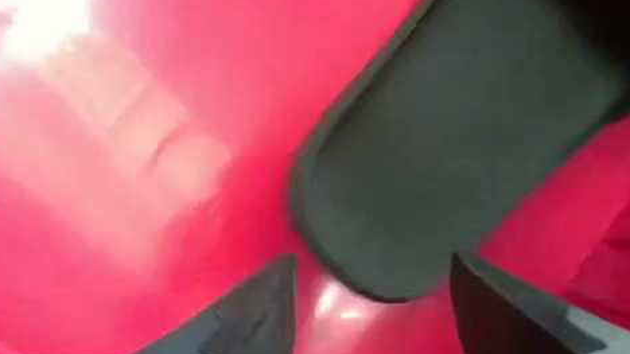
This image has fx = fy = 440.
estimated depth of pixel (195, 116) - 17.0 cm
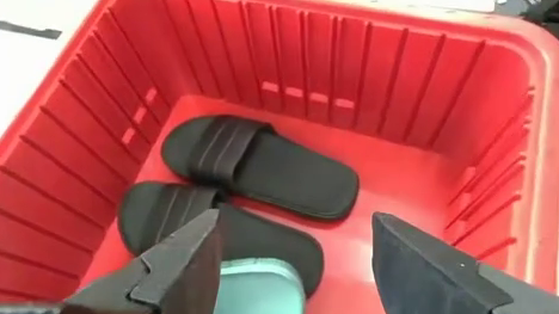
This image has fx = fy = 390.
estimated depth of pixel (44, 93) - 34.5 cm
